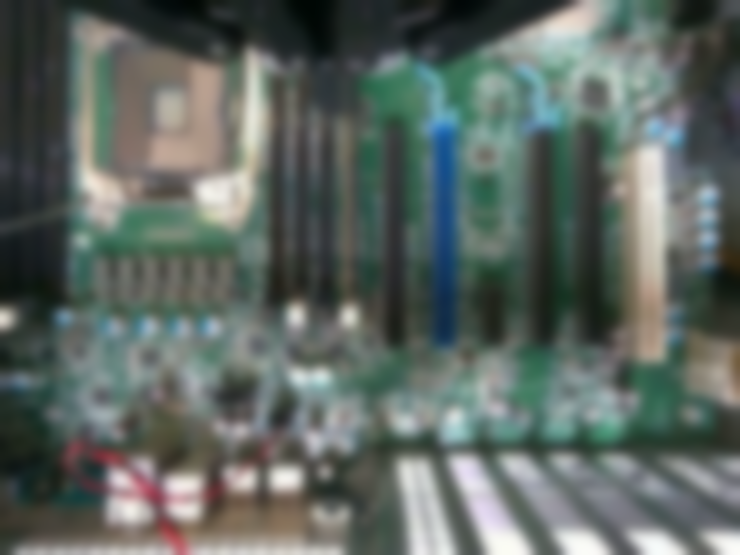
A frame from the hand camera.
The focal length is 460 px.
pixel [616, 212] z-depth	0.197 meters
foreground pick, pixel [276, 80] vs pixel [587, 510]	pixel [587, 510]
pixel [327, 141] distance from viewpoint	0.196 meters
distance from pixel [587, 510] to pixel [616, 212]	0.121 meters
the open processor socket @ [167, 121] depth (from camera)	0.196 meters
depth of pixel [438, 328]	0.187 meters
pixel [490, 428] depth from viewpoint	0.195 meters
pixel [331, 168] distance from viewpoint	0.195 meters
